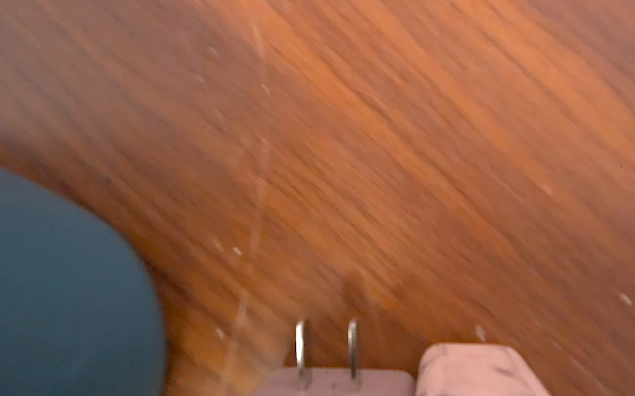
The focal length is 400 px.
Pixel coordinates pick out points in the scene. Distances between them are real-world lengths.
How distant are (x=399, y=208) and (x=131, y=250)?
0.07 m

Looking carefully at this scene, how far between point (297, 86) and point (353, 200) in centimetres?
3.3

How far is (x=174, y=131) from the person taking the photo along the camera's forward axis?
0.395 ft

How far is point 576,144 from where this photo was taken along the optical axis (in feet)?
0.30

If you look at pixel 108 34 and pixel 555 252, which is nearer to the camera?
pixel 555 252

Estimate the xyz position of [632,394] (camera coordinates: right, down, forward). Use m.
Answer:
(0.077, 0.045, 0.087)

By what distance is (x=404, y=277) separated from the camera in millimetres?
102

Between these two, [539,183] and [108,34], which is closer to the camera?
[539,183]

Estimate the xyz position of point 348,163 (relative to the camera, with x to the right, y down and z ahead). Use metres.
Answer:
(0.009, -0.009, 0.107)

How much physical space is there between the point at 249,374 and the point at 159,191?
5.5 centimetres

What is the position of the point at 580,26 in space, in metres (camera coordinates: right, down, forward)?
(0.065, -0.039, 0.092)

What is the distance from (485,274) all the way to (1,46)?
0.527ft

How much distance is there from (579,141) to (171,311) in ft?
0.38

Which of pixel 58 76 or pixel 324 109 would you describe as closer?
pixel 324 109

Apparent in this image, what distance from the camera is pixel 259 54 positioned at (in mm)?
115

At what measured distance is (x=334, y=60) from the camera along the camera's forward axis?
109mm

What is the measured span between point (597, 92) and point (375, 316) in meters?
0.08

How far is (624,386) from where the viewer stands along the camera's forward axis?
88mm

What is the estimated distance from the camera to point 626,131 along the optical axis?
0.292 feet

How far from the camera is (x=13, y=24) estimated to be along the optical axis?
0.14 m

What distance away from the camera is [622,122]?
0.09m
